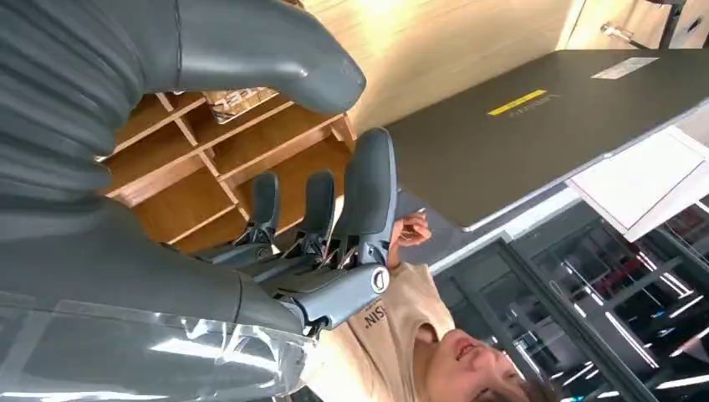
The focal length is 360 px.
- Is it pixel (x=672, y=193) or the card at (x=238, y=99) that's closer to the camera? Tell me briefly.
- The card at (x=238, y=99) is in front.
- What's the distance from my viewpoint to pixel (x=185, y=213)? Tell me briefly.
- 0.284 metres or so.
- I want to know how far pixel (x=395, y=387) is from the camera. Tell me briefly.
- 0.648 metres or so.
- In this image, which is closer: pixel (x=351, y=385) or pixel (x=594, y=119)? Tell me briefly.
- Pixel (x=594, y=119) is closest.
